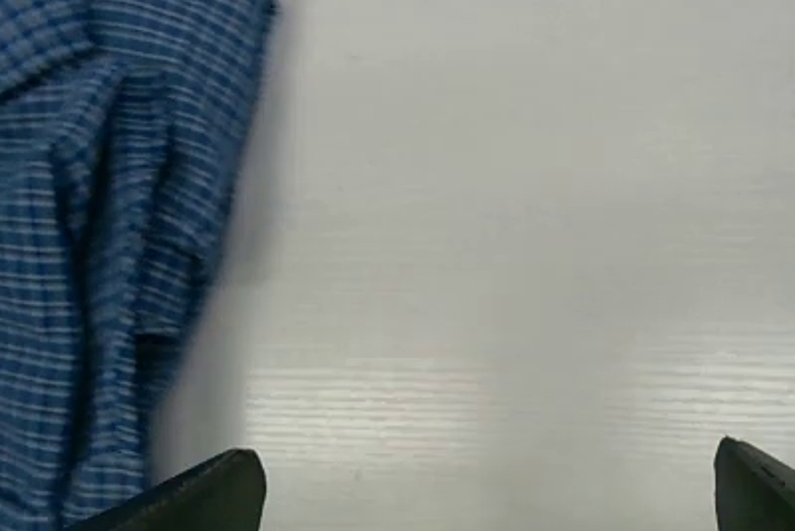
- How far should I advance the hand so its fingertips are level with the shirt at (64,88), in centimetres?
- Roughly 16.9cm ahead of the tips.
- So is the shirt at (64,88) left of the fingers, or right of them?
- Looks like left.
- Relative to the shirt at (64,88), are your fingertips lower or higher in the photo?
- The fingertips are lower in the photo.
